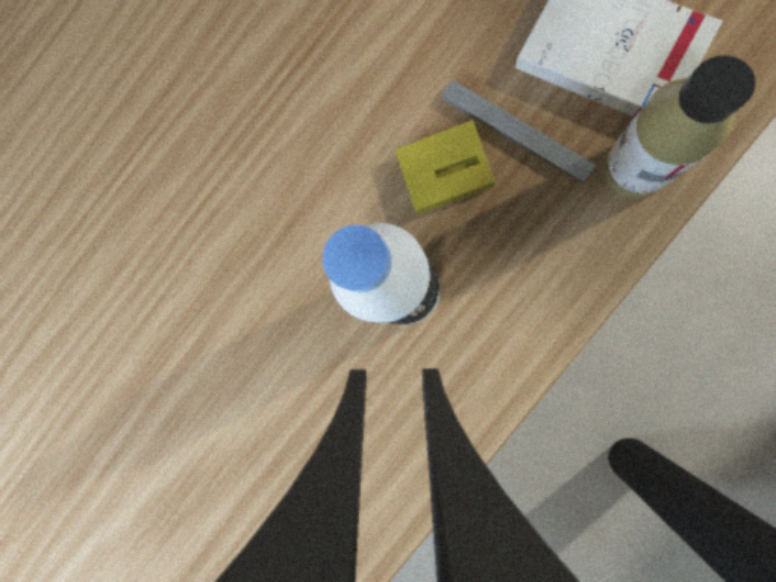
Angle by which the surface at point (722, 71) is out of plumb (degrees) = 90 deg
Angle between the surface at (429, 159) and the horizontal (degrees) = 0 deg
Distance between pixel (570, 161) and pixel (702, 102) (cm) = 12 centimetres
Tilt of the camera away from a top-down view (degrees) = 11 deg
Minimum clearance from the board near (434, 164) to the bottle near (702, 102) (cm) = 8 centimetres
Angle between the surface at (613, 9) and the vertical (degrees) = 90 deg
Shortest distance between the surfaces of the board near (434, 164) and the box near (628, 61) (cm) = 6 centimetres
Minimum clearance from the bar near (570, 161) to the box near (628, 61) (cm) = 4 centimetres
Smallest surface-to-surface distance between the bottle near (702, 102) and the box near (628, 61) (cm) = 1 centimetre
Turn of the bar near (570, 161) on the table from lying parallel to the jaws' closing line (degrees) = 37 deg
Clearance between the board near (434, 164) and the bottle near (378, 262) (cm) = 3 centimetres
